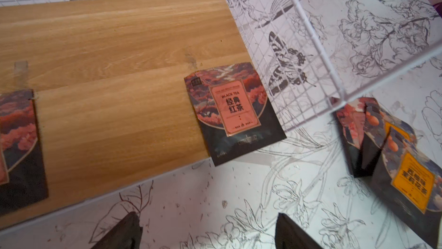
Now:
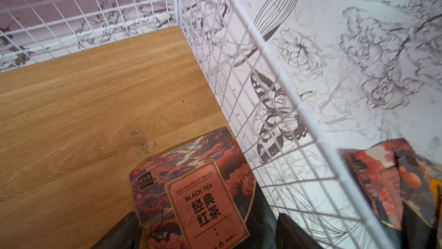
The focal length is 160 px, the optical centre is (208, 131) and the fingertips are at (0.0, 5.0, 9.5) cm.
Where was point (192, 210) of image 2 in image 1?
[225, 103]
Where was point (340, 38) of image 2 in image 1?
[340, 21]
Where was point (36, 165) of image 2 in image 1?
[123, 62]
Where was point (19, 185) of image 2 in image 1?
[112, 71]
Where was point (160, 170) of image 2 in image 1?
[206, 78]
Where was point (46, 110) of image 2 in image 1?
[127, 29]
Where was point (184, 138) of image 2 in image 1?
[221, 64]
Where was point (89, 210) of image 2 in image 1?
[158, 94]
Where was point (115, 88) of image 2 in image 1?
[174, 23]
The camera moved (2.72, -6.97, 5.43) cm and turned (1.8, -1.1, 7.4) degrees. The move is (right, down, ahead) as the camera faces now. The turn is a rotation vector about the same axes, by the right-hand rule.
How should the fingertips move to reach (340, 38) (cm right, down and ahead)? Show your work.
Match in image 1: (340, 21)
Lens distortion: small, but non-square pixels can throw off triangulation
Estimated depth: about 19.0 cm
Right of the camera: about 15.8 cm
Down from the camera: about -10.3 cm
Offset = (right, down, depth) - fingertips = (15.8, -10.3, 19.0) - (0.0, 5.0, 9.5) = (15.8, -15.3, 9.5) cm
Between the fingers? no
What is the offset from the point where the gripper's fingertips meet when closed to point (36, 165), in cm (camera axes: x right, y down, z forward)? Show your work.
Match in image 1: (123, 62)
Lens distortion: small, but non-square pixels can throw off triangulation
Estimated depth: about 10.7 cm
Right of the camera = (x - centre x) * depth / focal length = (36 - 208) * 10.7 / 160 = -11.5 cm
Down from the camera = (y - centre y) * depth / focal length = (165 - 131) * 10.7 / 160 = 2.3 cm
Offset = (right, down, depth) - fingertips = (-11.5, 2.3, 10.7) - (0.0, 5.0, 9.5) = (-11.5, -2.7, 1.2) cm
Between the fingers? no
